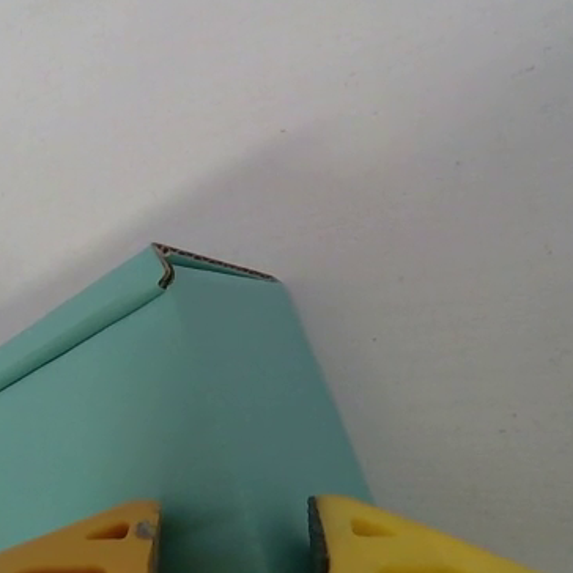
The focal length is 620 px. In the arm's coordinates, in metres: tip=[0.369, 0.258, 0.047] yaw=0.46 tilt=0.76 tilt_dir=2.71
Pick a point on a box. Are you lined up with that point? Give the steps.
Box: at (169, 384)
Spot straight below the gripper: (247, 538)
Gap right in the image ≈ -0.009 m
Gap up in the image ≈ 0.023 m
Image right, in the arm's axes = (cos(yaw), sin(yaw)) = (cos(0.46), sin(0.46)) = (0.896, 0.444)
Image up, in the arm's axes = (-sin(yaw), cos(yaw)) = (-0.444, 0.896)
Move = gap right × image right + gap up × image up = -0.009 × (0.896, 0.444) + 0.023 × (-0.444, 0.896) = (-0.018, 0.017) m
Target = tip + move = (0.369, 0.258) + (-0.018, 0.017) = (0.351, 0.275) m
Length of the move = √((-0.018)² + 0.017²) = 0.025 m
Lined up (within 0.02 m)? 0.025 ≥ 0.02, so no
